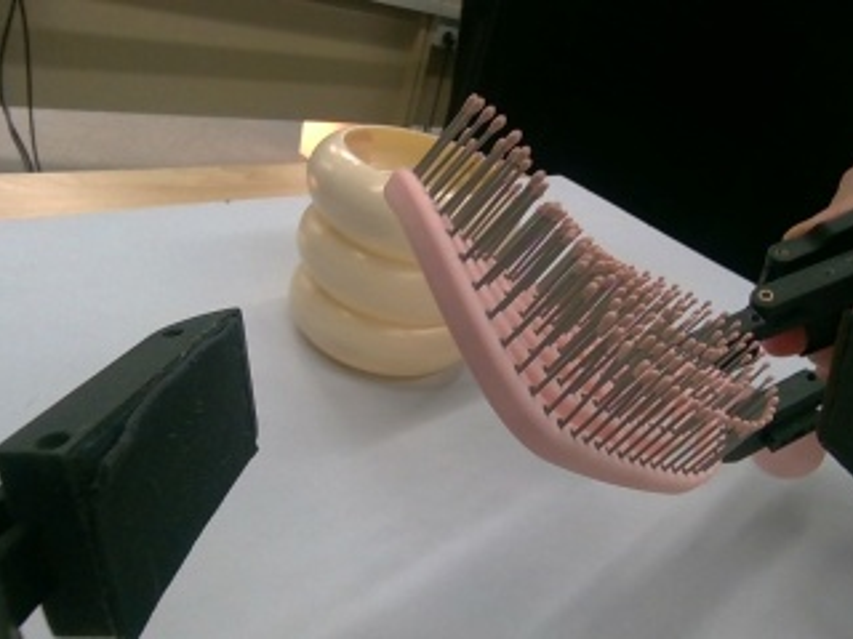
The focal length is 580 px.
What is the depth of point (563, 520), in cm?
24.9
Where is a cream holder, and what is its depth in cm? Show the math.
Position in the image: (366, 315)
Opposite edges: (350, 126), (380, 374)
Apparent span = sqrt((380 - 350)**2 + (374 - 126)**2) = 250 px
Real span ~ 12.1 cm
Distance from the camera = focal length * real span / apparent span = 580 * 12.1 / 250 = 28.1 cm
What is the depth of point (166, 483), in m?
0.069
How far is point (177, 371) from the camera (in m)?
0.072
